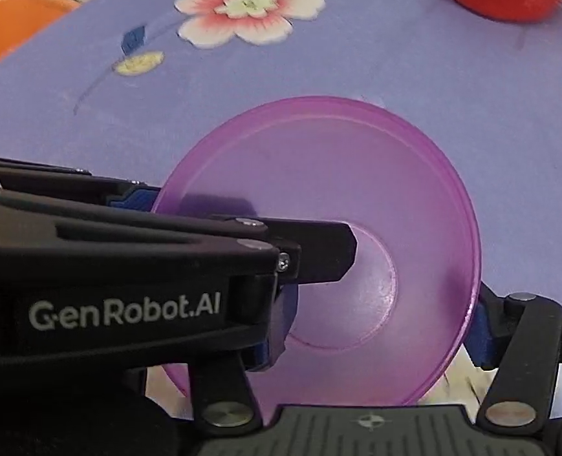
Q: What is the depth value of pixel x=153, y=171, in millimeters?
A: 339 mm
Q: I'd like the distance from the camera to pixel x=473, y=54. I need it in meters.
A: 0.409 m
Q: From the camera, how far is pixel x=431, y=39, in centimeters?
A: 42.8 cm
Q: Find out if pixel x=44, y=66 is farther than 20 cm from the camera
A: yes
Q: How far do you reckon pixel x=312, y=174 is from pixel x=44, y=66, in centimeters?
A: 41.9 cm
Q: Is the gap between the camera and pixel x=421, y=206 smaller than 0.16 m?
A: yes
